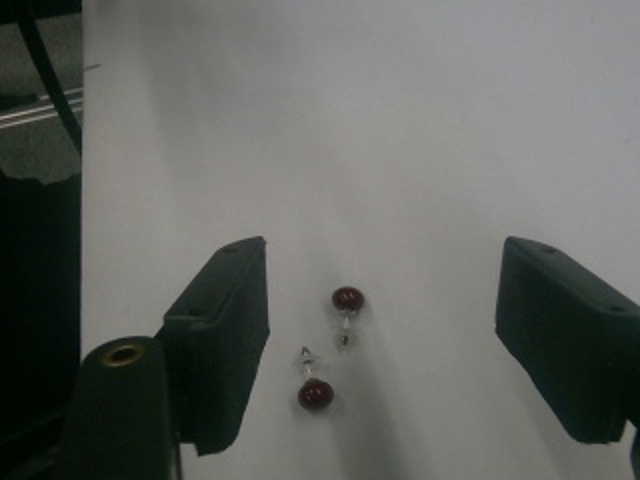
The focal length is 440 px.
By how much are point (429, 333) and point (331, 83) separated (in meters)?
0.13

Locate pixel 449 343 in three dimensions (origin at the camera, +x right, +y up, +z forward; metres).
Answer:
(0.045, -0.036, 0.151)

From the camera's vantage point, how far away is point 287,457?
0.14 metres

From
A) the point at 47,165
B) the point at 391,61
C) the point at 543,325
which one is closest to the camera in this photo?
the point at 543,325

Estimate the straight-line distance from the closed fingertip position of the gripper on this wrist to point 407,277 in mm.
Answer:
56

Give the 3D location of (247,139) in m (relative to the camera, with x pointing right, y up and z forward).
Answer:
(-0.033, 0.046, 0.200)

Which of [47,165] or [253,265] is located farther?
[47,165]

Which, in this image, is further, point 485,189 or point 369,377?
point 485,189

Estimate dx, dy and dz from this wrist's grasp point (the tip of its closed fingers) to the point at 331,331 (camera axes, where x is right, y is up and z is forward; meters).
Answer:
(-0.009, -0.026, 0.043)

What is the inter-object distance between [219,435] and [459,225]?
13.0cm

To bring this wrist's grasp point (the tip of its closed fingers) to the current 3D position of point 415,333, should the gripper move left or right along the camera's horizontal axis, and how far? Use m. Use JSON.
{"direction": "right", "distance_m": 0.021}

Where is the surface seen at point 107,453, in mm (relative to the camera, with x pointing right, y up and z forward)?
(-24, -24, 50)

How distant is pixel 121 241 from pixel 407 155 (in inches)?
4.93

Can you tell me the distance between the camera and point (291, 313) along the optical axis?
159 millimetres

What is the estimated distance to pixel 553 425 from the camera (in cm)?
13.6

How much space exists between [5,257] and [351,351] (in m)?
0.19

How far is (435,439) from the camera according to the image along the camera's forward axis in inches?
5.37

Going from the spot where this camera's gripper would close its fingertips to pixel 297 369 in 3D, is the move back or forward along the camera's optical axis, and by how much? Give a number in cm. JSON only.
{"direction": "forward", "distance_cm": 3.7}

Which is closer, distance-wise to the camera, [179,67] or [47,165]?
[179,67]

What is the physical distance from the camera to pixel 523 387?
14.2 centimetres

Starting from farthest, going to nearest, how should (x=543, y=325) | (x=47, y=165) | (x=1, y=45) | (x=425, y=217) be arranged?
(x=1, y=45)
(x=47, y=165)
(x=425, y=217)
(x=543, y=325)

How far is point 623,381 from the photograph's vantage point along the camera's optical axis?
6.7cm

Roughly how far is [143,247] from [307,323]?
7.4cm

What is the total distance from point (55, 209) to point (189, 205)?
148mm

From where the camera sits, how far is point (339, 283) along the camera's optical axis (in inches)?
6.45

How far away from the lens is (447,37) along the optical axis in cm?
22.8

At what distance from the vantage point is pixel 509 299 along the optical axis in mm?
93
